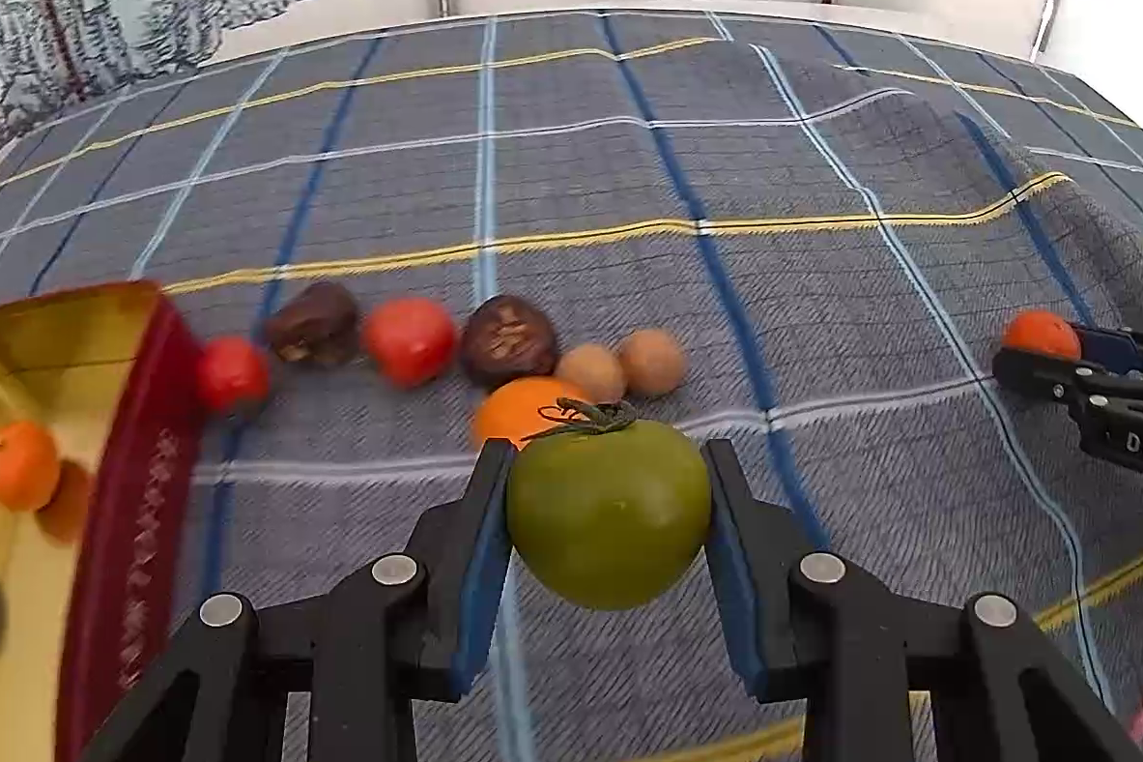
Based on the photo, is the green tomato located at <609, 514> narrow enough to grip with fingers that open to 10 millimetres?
No.

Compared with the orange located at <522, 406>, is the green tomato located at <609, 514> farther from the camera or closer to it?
Closer.

